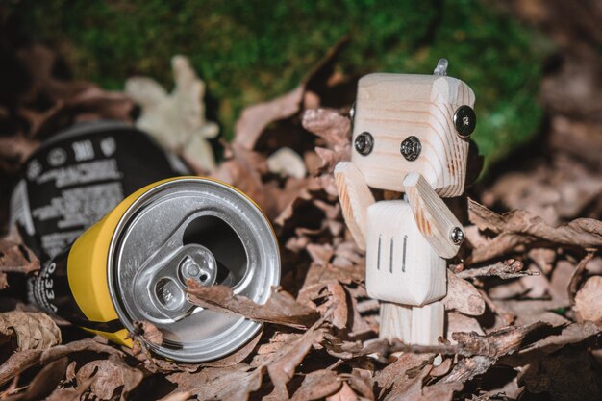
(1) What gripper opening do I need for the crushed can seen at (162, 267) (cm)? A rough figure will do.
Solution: 6
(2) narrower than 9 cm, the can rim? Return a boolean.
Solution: True
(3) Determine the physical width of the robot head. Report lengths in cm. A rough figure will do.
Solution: 4
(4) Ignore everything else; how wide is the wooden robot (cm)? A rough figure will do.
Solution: 4
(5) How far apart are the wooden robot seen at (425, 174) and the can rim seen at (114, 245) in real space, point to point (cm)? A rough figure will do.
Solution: 9
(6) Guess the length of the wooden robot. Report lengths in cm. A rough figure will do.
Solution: 8
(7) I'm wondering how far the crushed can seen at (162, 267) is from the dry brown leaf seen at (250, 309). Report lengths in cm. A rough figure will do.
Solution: 3
